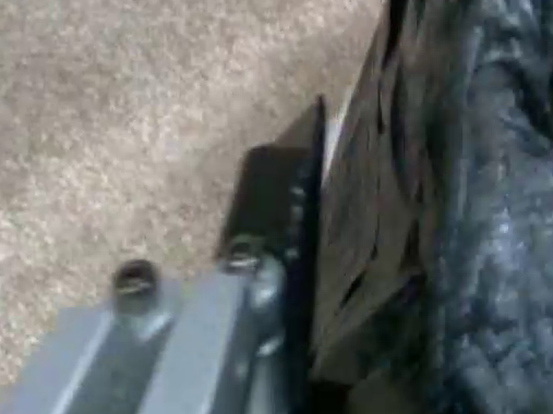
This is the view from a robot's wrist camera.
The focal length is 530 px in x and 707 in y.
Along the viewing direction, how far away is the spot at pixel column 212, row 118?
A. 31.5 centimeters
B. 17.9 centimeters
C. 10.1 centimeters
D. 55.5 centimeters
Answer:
A
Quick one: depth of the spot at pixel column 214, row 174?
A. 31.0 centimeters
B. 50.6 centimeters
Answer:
A
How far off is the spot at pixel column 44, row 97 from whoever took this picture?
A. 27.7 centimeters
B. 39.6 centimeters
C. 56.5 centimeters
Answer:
A
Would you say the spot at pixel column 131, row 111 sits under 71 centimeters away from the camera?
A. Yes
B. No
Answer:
A
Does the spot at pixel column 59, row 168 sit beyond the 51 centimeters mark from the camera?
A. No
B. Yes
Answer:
A
